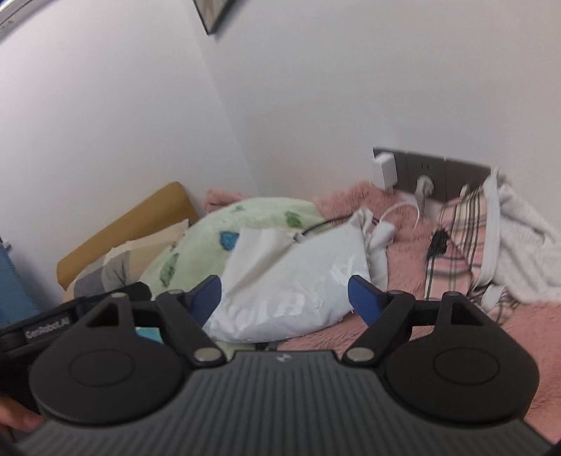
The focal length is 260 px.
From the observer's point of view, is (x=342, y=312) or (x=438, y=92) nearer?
(x=342, y=312)

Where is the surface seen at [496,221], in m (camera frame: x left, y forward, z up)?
(-0.241, 0.224, -0.003)

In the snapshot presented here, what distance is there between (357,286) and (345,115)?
1.605 ft

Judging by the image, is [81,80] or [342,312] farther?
[81,80]

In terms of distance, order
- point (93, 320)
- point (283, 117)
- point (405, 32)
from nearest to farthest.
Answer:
1. point (93, 320)
2. point (405, 32)
3. point (283, 117)

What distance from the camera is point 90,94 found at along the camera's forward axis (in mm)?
898

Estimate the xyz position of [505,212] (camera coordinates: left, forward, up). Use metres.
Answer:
(-0.273, 0.236, 0.007)

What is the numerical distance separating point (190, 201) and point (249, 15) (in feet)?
2.878

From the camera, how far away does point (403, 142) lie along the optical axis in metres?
0.429

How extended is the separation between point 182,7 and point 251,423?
1539 mm

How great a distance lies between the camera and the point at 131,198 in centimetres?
113.2

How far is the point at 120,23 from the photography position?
0.836 m

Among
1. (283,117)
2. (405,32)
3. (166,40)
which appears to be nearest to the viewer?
(405,32)

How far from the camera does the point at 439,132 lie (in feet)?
1.139

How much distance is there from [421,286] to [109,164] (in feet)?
4.334

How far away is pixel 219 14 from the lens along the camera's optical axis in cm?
65.5

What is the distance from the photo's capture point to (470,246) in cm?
24.0

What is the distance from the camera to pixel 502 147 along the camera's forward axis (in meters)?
0.256

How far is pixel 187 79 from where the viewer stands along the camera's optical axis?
1.104 m

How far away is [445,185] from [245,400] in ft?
1.491

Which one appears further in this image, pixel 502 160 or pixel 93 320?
pixel 502 160

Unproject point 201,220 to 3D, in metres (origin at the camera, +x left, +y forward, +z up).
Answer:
(0.195, 0.589, -0.005)

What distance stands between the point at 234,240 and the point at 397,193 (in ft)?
1.119
